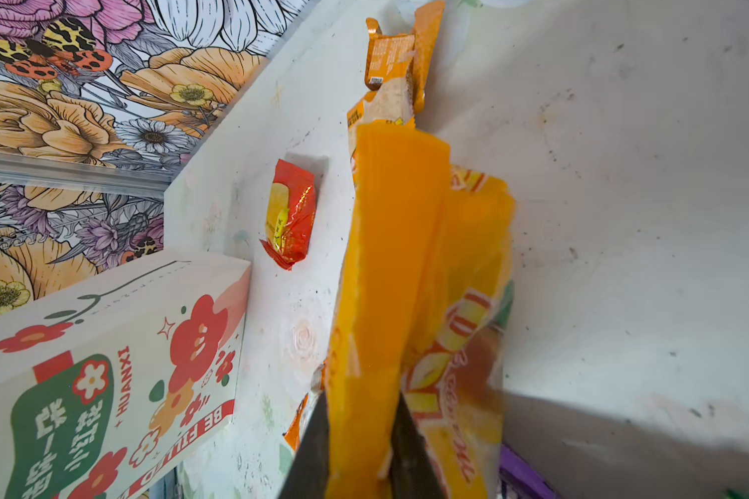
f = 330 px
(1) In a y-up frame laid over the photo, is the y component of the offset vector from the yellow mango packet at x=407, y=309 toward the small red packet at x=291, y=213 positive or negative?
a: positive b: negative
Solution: a
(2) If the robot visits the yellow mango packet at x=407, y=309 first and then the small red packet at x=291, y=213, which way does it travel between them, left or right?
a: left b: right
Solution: a
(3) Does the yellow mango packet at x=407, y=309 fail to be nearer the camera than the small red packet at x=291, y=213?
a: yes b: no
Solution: b
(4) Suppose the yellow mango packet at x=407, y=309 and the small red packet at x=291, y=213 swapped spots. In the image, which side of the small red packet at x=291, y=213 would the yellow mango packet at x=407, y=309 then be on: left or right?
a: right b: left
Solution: b
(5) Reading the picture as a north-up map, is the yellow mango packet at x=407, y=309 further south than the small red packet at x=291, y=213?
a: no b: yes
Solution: b
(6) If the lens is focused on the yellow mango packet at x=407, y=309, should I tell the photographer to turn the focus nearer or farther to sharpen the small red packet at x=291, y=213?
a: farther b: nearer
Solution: a
